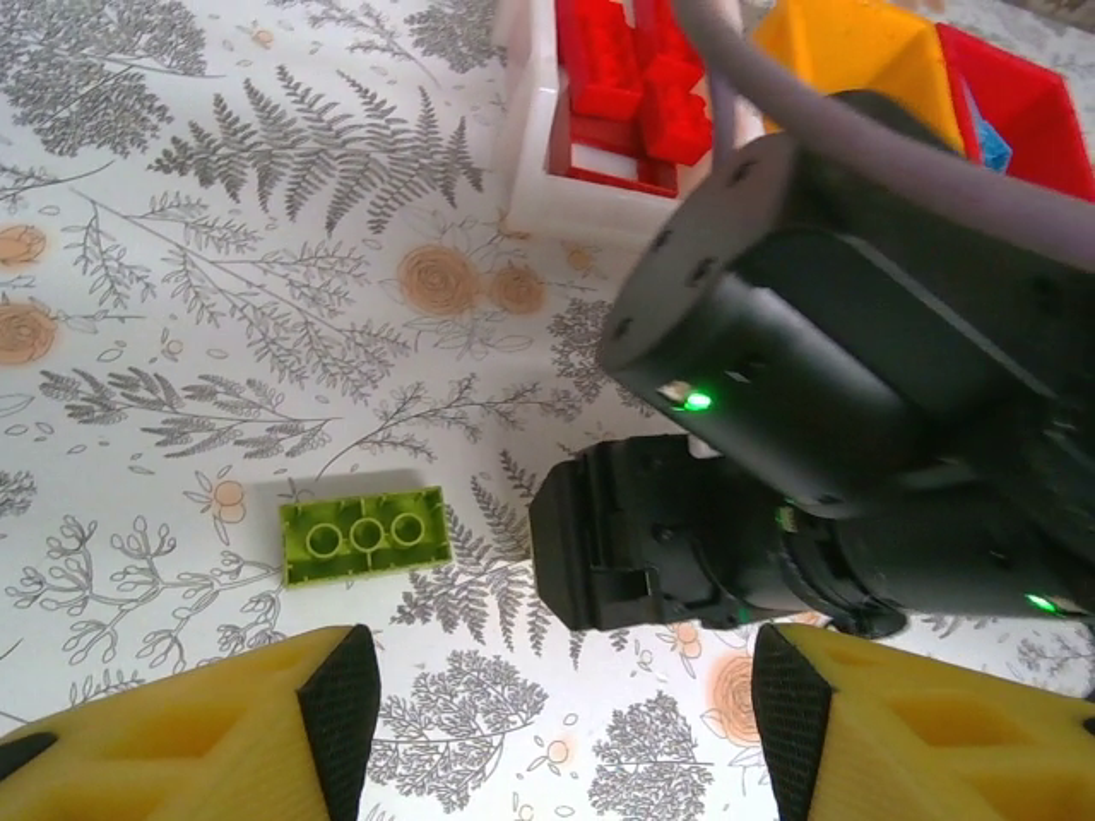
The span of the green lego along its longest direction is 62 mm.
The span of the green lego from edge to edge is 30 mm.
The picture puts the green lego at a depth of 268 mm.
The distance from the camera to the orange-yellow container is 432 mm.
